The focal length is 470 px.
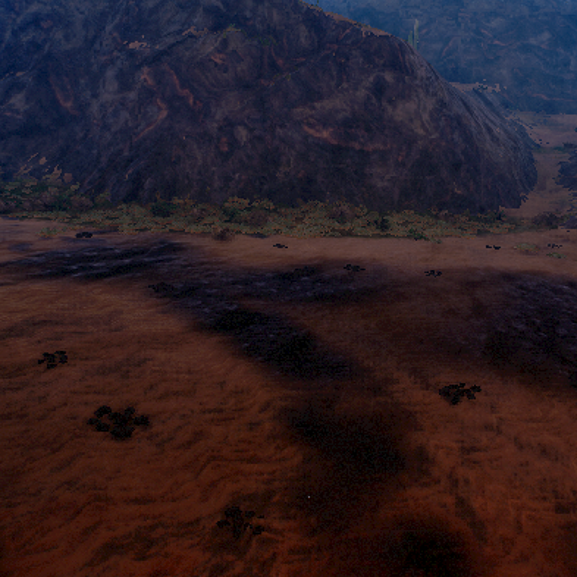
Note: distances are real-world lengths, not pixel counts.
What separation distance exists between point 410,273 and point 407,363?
646 centimetres

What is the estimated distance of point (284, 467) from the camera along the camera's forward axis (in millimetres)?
6054

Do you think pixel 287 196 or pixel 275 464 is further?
pixel 287 196

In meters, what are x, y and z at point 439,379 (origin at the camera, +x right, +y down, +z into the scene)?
(2.79, 1.69, 8.20)

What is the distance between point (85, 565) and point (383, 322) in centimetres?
773

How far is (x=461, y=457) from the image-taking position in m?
6.10

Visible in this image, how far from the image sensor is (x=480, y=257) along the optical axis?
55.9 ft

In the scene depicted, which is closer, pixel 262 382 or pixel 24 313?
pixel 262 382

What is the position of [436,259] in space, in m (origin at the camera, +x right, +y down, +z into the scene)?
(5.46, -1.03, 16.69)

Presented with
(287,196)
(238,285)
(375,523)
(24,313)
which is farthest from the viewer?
(287,196)

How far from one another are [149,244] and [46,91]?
1990 cm

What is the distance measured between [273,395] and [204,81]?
2451 centimetres

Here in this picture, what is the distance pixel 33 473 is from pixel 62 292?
721 cm

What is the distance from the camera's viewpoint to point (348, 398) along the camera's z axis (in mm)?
7647

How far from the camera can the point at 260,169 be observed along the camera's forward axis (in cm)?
2525

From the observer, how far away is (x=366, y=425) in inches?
273

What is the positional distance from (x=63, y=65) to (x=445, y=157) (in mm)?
24609

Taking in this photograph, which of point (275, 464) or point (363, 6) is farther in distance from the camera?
point (363, 6)

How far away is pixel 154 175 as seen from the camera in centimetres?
2482

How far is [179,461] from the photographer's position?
6.24m

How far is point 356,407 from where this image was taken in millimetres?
7409

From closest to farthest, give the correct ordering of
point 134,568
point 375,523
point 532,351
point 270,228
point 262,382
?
point 134,568 < point 375,523 < point 262,382 < point 532,351 < point 270,228

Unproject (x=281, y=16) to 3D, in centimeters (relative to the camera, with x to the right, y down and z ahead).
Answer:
(-16, -1679, 3152)
